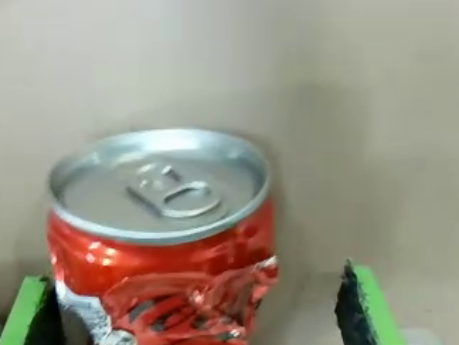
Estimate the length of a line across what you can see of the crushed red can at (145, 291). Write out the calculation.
Real span ≈ 5.4 cm
Endpoints: (58, 298), (274, 283)
Span in the image = √((274 - 58)² + (298 - 283)²) = 217 px
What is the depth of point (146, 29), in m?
0.133
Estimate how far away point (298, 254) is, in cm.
15.6
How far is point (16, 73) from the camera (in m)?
0.139
